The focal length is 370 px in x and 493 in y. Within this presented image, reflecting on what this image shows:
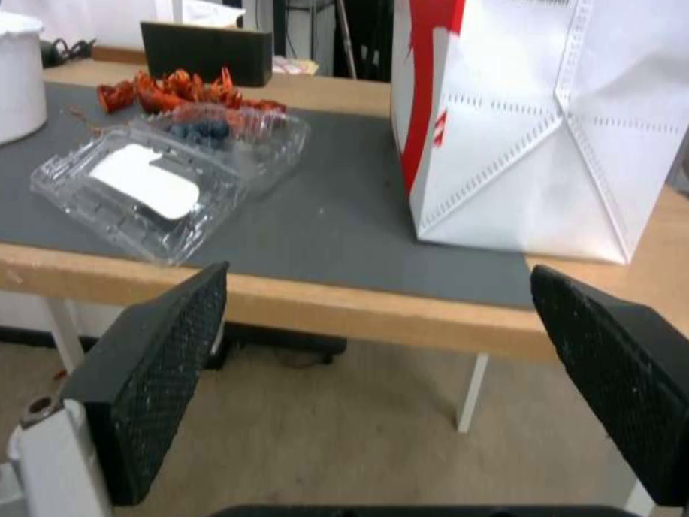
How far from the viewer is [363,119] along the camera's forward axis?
0.61 metres

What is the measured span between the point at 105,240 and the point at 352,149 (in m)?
0.30

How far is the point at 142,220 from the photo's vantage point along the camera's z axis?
30.9 cm

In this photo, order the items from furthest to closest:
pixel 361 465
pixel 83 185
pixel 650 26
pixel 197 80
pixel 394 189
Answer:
pixel 361 465
pixel 197 80
pixel 394 189
pixel 83 185
pixel 650 26

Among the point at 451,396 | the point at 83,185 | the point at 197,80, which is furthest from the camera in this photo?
the point at 451,396

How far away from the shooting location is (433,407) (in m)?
1.21

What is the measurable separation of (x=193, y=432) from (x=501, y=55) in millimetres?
1103

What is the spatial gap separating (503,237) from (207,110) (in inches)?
15.09

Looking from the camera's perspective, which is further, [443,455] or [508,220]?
[443,455]

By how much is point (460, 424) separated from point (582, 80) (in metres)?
1.01

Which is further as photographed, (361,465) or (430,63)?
(361,465)

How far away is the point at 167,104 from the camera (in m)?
0.53

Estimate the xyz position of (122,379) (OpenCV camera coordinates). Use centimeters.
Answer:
(-4.2, 1.7, 6.9)

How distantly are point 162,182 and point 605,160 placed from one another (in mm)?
377

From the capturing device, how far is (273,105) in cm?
53.6

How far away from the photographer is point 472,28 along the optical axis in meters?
0.26

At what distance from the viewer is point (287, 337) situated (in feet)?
4.26

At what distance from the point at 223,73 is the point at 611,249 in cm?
59.3

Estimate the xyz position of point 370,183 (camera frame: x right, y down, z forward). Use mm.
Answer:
(29, -64, 420)

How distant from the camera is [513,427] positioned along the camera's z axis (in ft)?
3.86

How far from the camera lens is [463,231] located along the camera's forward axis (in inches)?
12.77

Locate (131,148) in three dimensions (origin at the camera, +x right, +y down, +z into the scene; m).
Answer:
(-0.215, -0.083, 0.367)

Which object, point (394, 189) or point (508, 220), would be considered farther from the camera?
point (394, 189)
